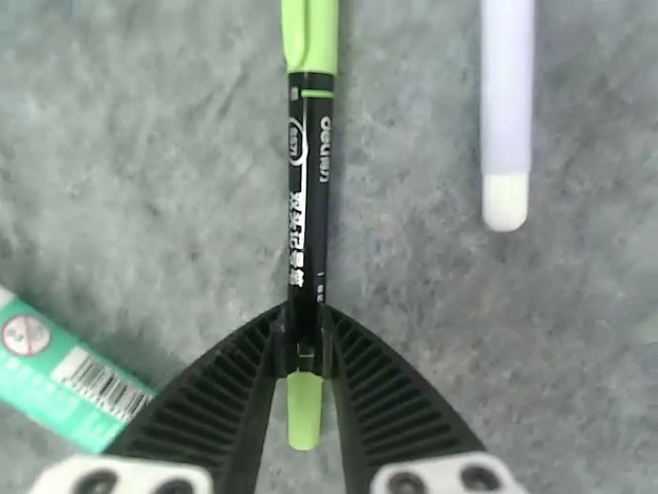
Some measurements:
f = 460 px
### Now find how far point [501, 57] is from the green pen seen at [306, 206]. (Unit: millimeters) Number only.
58

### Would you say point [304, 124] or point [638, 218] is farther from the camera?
point [638, 218]

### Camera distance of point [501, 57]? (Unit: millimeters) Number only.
111

